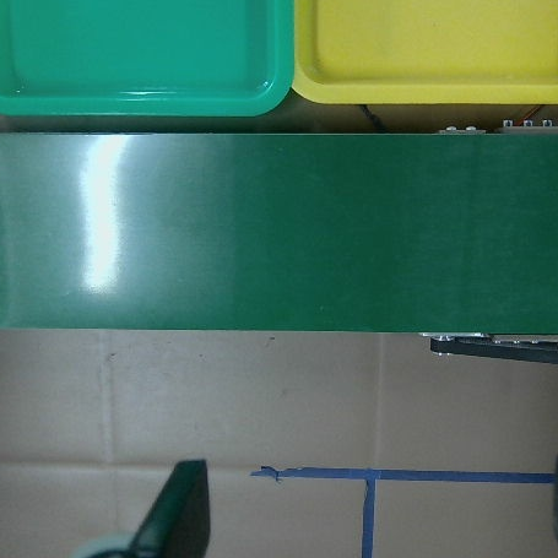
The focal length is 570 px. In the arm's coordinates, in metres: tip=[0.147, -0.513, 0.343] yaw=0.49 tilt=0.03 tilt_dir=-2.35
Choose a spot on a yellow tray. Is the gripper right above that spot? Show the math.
Yellow tray: pixel (384, 37)
Where the gripper would land: (362, 305)
Offset right in the picture ≈ 0.020 m
Offset up in the picture ≈ 0.212 m
Picture right, in the arm's axes = (cos(yaw), sin(yaw)) = (cos(0.49), sin(0.49)) = (0.882, 0.471)
Picture up, in the arm's axes = (-sin(yaw), cos(yaw)) = (-0.471, 0.882)
Move = offset right × picture right + offset up × picture up = 0.020 × (0.882, 0.471) + 0.212 × (-0.471, 0.882) = (-0.082, 0.196) m
New position = tip + move = (0.147, -0.513) + (-0.082, 0.196) = (0.065, -0.317) m
Distance to move = √((-0.082)² + 0.196²) = 0.212 m
Lined up (within 0.02 m)? 0.212 ≥ 0.02, so no
